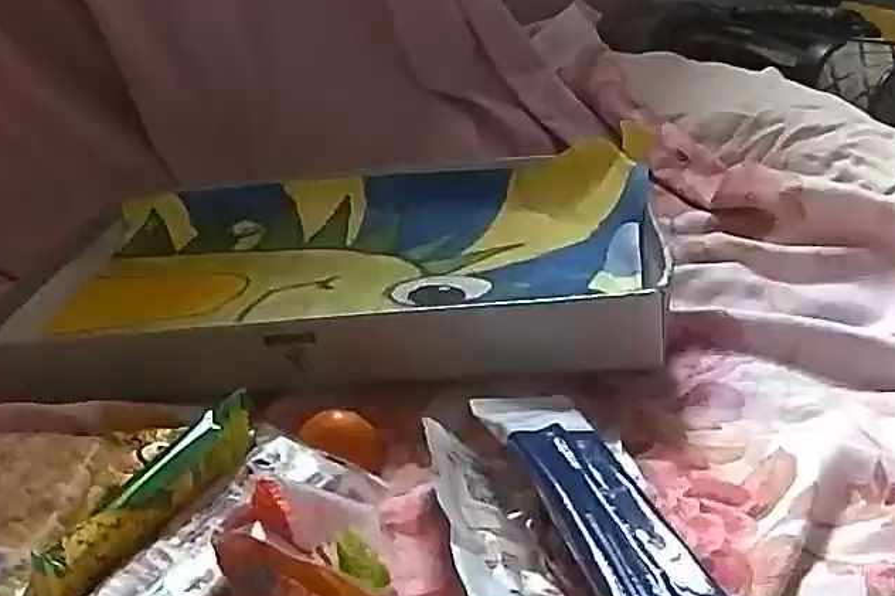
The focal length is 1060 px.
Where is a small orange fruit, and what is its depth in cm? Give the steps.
Pixel: (341, 435)
Opposite edges: (302, 418), (386, 451)
Apparent size = √((386 − 302)² + (451 − 418)²) = 90 px
Real size ≈ 3.9 cm
Depth = focal length × real size / apparent size = 1060 × 3.9 / 90 = 45.9 cm
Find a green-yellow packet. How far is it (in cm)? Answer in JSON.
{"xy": [143, 520], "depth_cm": 37.9}
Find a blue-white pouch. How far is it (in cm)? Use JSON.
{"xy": [596, 555], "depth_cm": 34.9}
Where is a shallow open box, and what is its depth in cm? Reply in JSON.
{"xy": [327, 350], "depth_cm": 48.6}
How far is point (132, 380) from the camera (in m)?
0.513
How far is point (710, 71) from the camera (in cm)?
72.1
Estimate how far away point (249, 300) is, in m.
0.612
